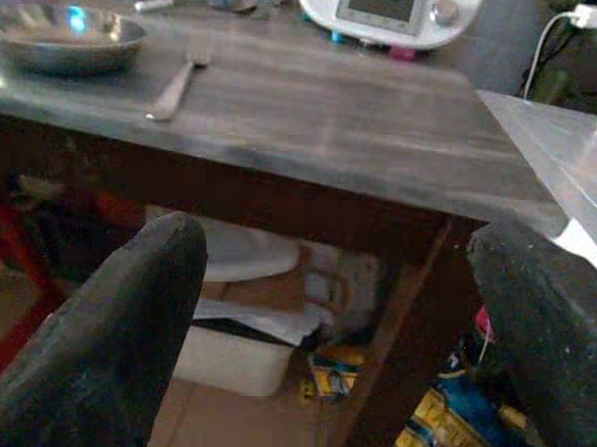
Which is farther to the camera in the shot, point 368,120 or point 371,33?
point 371,33

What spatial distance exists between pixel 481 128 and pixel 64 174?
38.9 centimetres

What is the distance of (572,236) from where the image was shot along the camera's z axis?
0.942ft

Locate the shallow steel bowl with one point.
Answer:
[59,39]

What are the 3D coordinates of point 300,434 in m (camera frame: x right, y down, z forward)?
(0.004, 0.436, 0.858)

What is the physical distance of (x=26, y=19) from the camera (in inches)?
14.34

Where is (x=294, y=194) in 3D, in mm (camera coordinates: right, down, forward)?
(-2, -22, 301)

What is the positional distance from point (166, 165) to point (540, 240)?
268 mm

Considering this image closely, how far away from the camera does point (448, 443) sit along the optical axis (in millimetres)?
704

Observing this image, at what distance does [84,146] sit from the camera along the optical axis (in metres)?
0.302

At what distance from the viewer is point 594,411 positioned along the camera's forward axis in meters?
0.061

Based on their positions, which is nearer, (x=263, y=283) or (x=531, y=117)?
(x=531, y=117)

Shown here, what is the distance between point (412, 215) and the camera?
29.5cm

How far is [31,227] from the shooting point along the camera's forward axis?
0.924 meters

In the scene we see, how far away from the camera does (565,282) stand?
0.069m

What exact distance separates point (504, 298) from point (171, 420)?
0.888 meters

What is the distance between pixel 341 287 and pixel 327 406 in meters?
0.260
